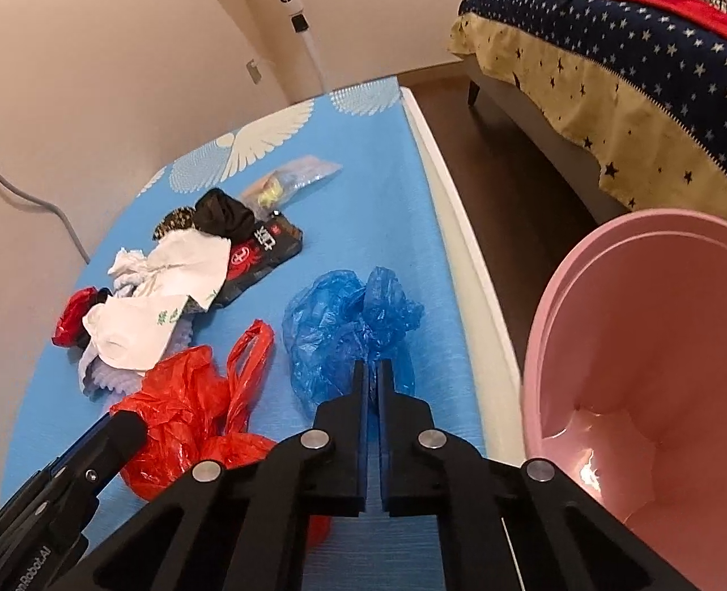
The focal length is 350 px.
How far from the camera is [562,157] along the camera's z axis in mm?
478

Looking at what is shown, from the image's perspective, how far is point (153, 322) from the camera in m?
0.204

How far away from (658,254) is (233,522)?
27.4 centimetres

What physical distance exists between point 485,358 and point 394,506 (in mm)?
102

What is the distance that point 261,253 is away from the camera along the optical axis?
0.258m

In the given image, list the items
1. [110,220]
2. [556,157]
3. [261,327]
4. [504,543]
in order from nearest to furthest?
[504,543], [261,327], [110,220], [556,157]

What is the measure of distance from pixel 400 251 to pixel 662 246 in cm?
18.8

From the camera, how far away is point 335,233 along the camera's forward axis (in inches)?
9.84

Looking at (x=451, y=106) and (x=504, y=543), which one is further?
(x=451, y=106)

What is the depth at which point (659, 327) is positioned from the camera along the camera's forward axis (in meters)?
0.209

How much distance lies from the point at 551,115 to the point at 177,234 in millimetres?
555

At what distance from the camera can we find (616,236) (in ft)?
0.578

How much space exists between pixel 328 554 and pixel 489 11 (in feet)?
2.873

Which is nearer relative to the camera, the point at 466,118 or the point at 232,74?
the point at 232,74

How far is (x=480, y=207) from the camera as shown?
0.758 metres

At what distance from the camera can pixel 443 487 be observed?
0.217ft

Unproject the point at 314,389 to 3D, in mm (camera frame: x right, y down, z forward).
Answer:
(-21, 39, 142)

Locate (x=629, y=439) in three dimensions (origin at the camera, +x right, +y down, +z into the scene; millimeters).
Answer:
(297, 165, 282)

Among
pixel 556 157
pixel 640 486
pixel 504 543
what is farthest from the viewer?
pixel 556 157

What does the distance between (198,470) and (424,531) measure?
9.5 cm

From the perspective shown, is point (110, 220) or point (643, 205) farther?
point (110, 220)

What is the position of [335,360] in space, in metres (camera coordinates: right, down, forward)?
(-0.011, 0.025, 0.135)

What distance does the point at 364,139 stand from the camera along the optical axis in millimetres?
329
